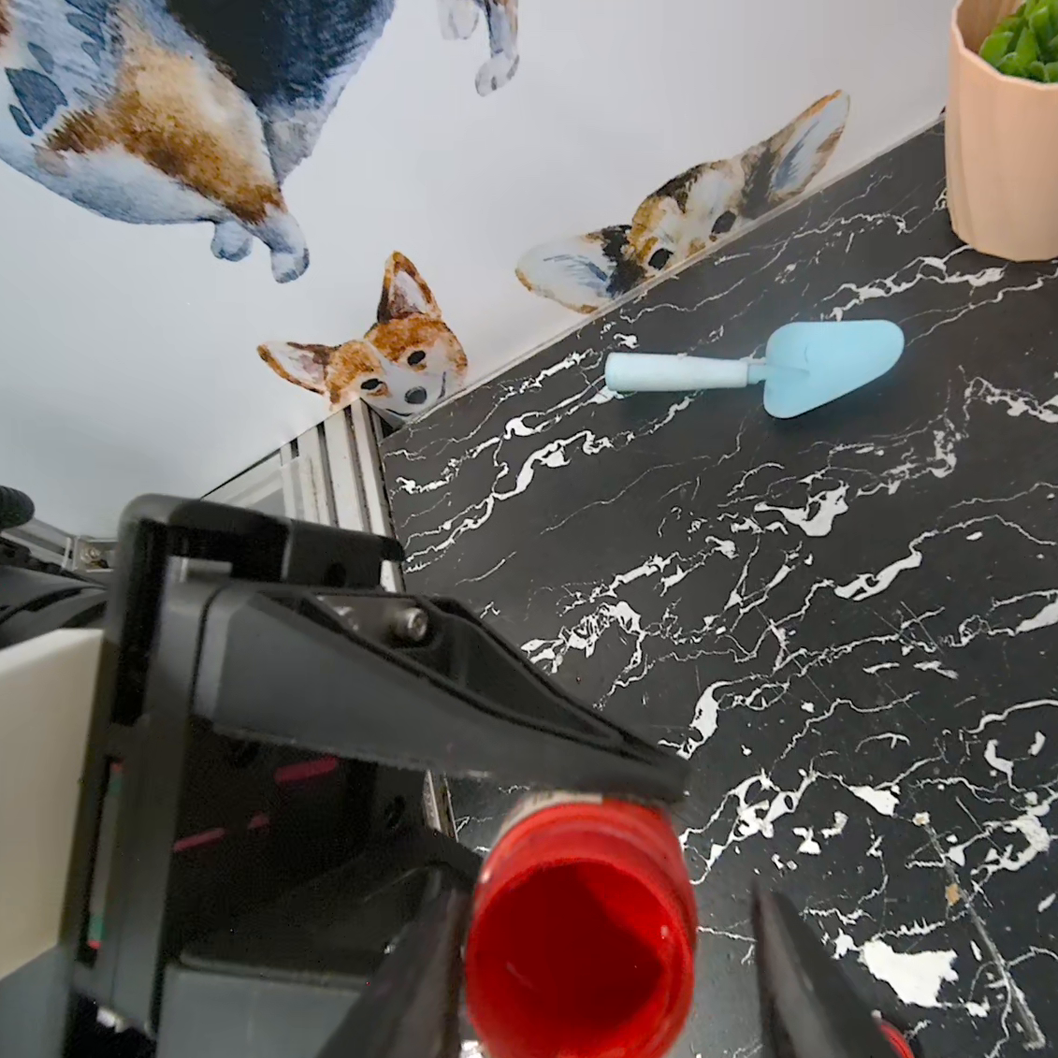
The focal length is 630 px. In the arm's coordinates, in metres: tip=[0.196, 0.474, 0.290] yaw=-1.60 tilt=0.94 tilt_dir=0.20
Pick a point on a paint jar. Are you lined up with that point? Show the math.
Paint jar: at (579, 962)
Spot straight below the gripper: (612, 927)
Gap right in the image ≈ -0.005 m
Gap up in the image ≈ -0.004 m
Image right, in the arm's axes = (cos(yaw), sin(yaw)) = (cos(-1.60), sin(-1.60)) = (-0.029, -1.000)
Image up, in the arm's axes = (-sin(yaw), cos(yaw)) = (1.000, -0.029)
Move = gap right * image right + gap up * image up = -0.005 * (-0.029, -1.000) + (-0.004) * (1.000, -0.029) = (-0.004, 0.005) m
Target = tip + move = (0.196, 0.474) + (-0.004, 0.005) = (0.192, 0.479) m
Length of the move = sqrt((-0.004)^2 + 0.005^2) = 0.006 m
Lined up (within 0.02 m)? 0.006 < 0.02, so yes
